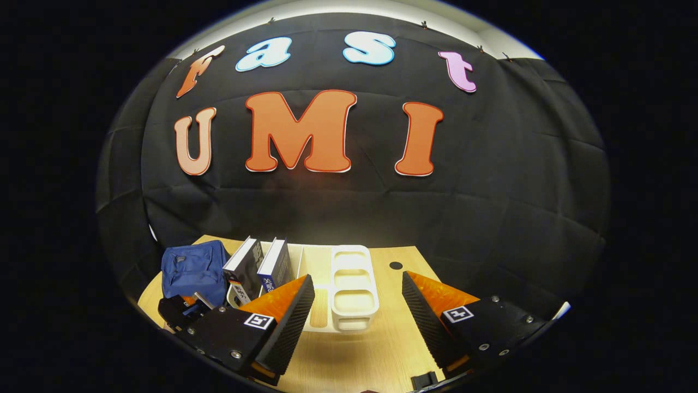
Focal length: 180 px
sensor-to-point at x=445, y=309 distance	7.2 centimetres.
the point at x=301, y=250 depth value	45.1 centimetres.
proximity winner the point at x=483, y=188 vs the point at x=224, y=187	The point at x=224, y=187.
